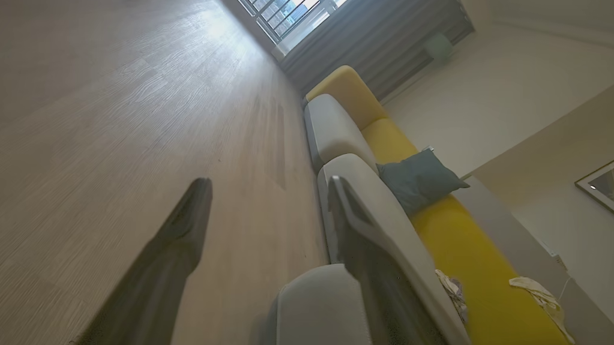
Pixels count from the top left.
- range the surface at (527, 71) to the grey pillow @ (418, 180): 1.56m
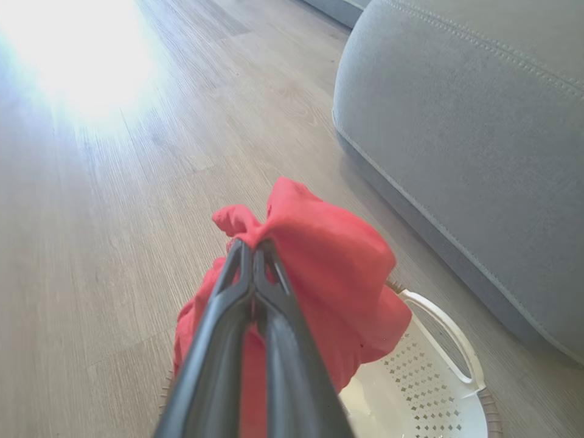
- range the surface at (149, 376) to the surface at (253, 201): 0.35m
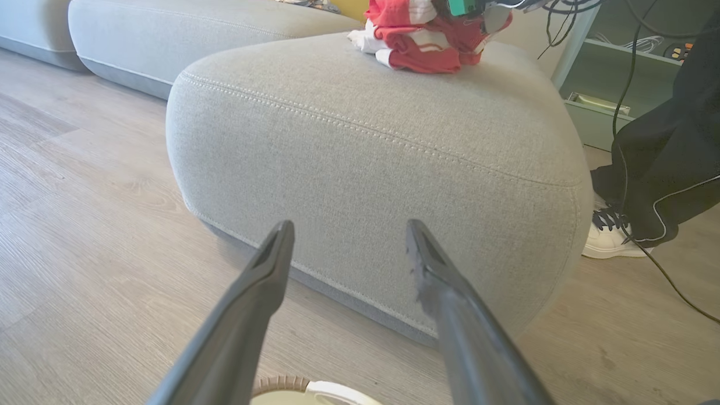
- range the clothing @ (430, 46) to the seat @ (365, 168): 0.18m
